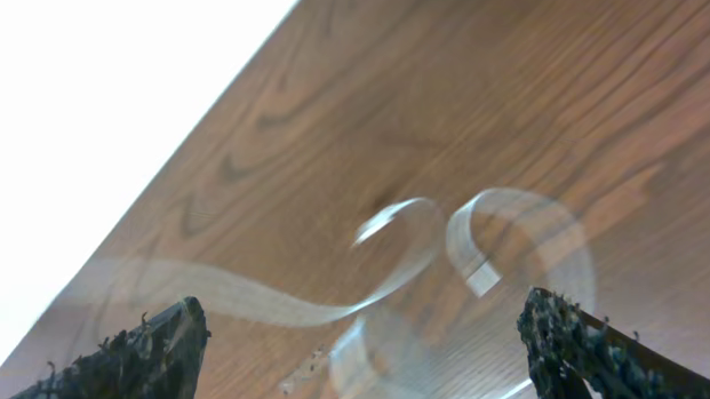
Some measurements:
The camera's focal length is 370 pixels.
Question: Please determine whether pixel (x=77, y=188) is closer to the camera than pixel (x=396, y=80). Answer yes or no.
Answer: No.

Question: Camera distance of pixel (x=544, y=13)?
Answer: ~0.289 metres.

Question: Pixel (x=122, y=202) is further than pixel (x=118, y=50) by how much?
Answer: ~0.166 metres.

